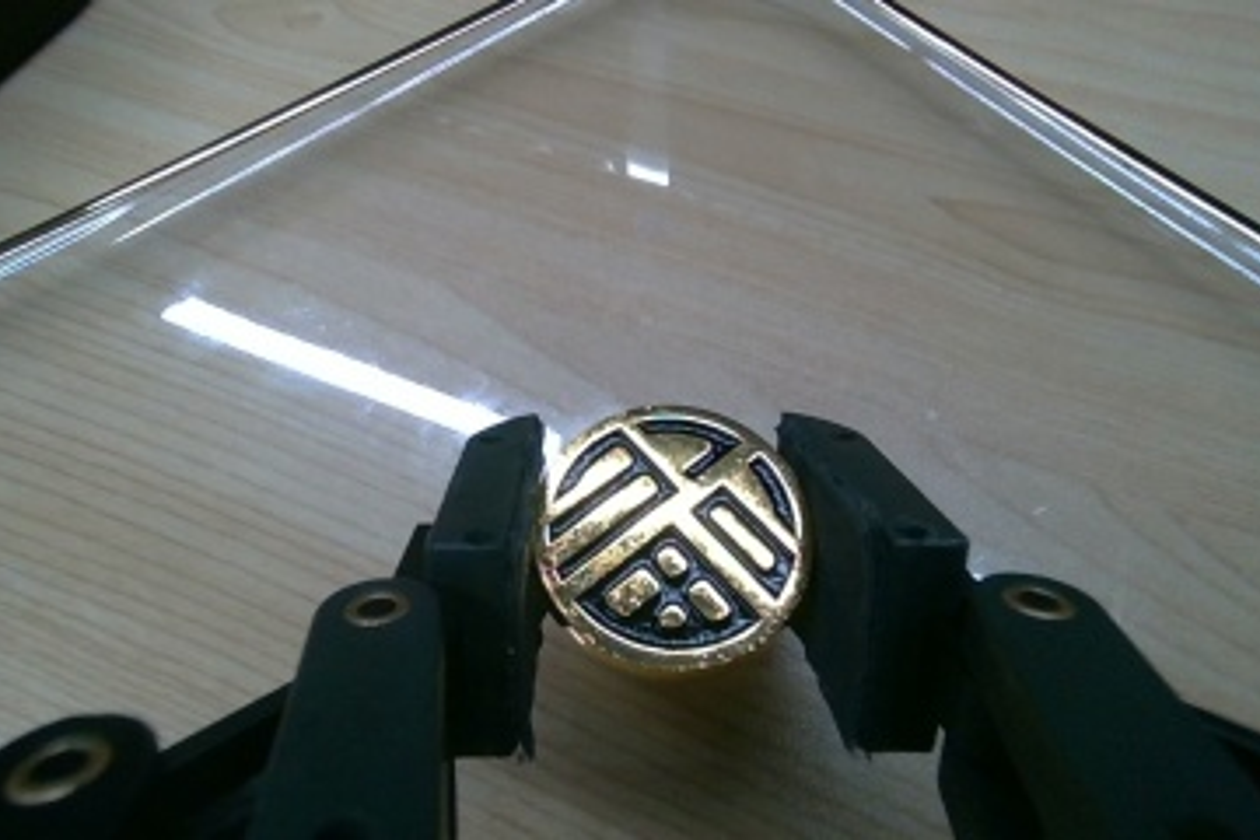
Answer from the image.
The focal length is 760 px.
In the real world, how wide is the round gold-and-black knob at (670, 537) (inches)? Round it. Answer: 1 inch
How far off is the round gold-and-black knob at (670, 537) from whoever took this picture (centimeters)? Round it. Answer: 8 centimeters
